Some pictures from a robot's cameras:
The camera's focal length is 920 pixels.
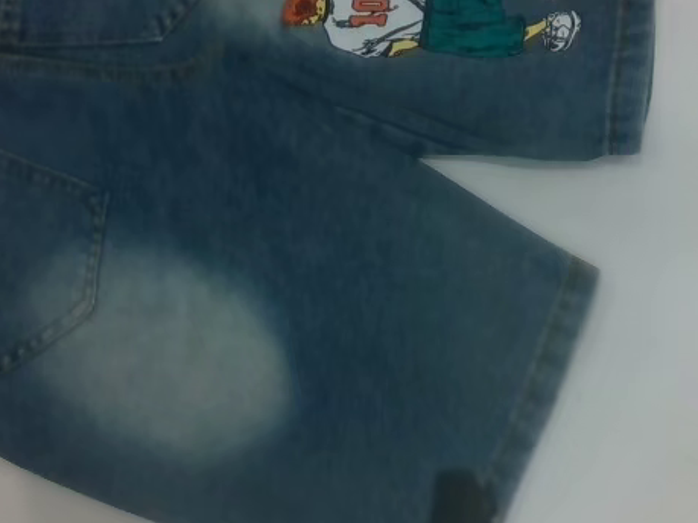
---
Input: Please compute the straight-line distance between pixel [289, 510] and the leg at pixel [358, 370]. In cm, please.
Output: 7.9 centimeters
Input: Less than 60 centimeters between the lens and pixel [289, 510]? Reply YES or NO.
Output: YES
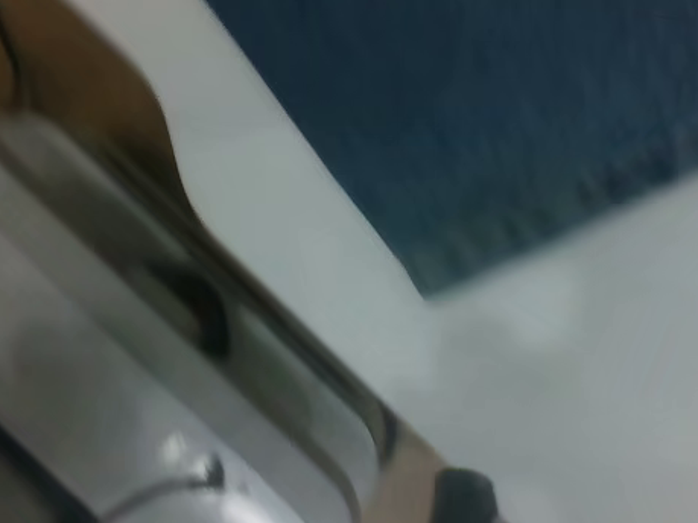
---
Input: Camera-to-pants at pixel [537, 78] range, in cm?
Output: 32.9 centimeters
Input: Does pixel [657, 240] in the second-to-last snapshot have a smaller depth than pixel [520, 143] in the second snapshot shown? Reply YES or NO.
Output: NO
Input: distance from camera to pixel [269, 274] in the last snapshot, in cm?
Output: 34.4 centimeters
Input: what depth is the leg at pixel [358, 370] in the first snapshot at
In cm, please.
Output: 48.3 centimeters
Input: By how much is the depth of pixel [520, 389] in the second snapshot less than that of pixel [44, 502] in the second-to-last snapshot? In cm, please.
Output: 15.6 centimeters
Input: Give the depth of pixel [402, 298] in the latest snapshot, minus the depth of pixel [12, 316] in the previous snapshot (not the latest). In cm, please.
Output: -19.6 centimeters
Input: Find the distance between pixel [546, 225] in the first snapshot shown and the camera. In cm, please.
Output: 49.2 centimeters
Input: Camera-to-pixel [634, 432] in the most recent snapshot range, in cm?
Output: 33.1 centimeters
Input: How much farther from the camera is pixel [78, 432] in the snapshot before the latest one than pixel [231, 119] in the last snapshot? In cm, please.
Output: 15.7 centimeters
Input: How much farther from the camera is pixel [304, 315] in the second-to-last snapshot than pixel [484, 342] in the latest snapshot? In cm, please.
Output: 16.3 centimeters
